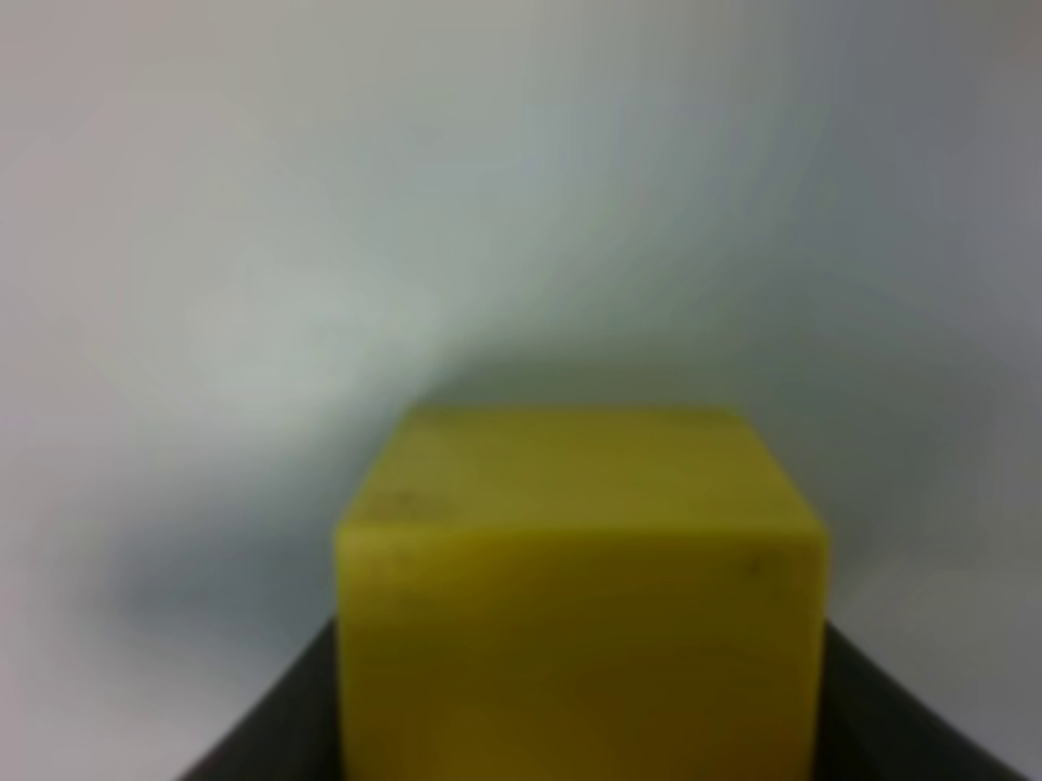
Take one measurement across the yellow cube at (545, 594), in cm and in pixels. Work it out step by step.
True size ≈ 4.3 cm
Endpoints: (337, 594), (824, 594)
Apparent size = 824 - 337 = 487 px
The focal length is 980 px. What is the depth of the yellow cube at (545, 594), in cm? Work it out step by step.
Depth = focal length * true size / apparent size = 980 * 4.3 / 487 = 8.7 cm
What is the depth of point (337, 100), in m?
0.111
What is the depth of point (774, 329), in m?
0.117
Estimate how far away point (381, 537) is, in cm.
8.6
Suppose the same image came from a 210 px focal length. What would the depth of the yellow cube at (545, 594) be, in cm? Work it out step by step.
Depth = focal length * true size / apparent size = 210 * 4.3 / 487 = 1.9 cm
